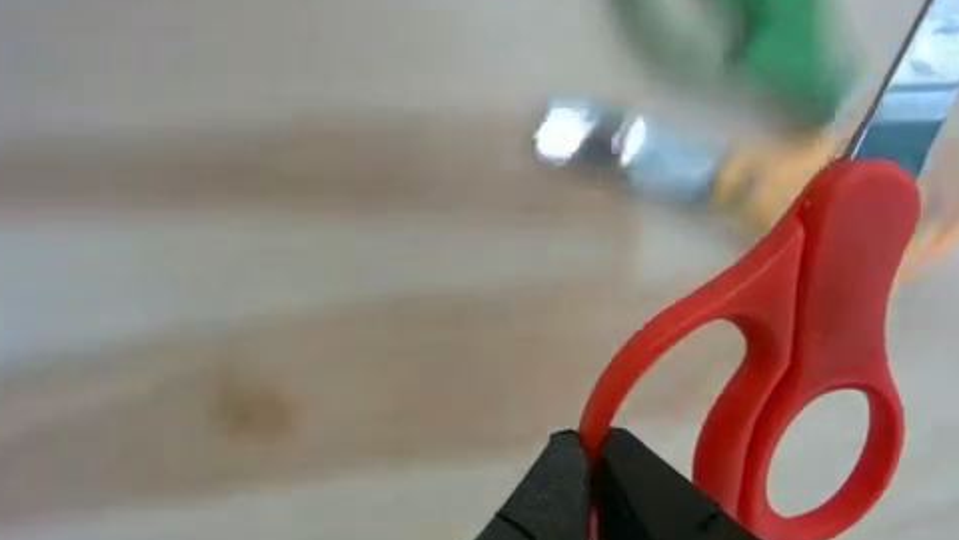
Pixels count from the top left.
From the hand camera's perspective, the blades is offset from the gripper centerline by 6.1 cm up.
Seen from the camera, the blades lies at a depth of 18.2 cm.
